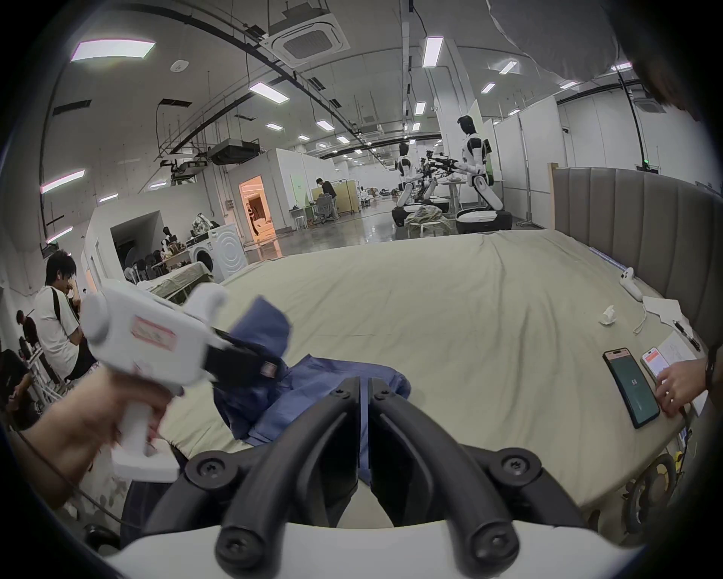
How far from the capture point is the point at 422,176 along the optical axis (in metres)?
3.273

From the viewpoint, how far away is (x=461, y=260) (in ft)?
2.250

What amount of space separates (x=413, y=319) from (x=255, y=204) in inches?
272.38

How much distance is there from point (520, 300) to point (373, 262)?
21.38 inches

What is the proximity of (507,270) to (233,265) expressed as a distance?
9.748ft

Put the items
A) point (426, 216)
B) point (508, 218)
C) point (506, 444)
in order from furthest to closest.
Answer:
point (508, 218) → point (426, 216) → point (506, 444)

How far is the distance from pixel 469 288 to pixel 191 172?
752.8 centimetres

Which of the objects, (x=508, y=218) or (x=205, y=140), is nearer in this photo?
(x=508, y=218)

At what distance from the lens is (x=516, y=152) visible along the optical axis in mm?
2262

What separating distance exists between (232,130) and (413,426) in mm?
7231

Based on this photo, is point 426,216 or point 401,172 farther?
point 401,172

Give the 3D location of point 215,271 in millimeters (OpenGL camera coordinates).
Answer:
(-1899, 239, -2374)

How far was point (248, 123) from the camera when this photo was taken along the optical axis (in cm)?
427.7

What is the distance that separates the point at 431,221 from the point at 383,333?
132.4cm

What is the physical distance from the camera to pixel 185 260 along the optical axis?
7.703 ft

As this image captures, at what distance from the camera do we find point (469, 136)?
182.0 centimetres

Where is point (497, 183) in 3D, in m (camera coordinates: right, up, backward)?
(2.533, 1.983, -3.154)

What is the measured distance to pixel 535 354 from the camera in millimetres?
271

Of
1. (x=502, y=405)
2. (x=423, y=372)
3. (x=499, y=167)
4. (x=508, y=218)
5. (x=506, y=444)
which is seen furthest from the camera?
(x=499, y=167)

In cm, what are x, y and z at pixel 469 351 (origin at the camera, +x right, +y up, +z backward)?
(18.5, -10.5, -32.8)

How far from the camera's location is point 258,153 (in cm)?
521.5

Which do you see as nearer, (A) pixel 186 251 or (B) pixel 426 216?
(B) pixel 426 216

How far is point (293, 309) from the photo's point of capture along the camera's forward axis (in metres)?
0.600
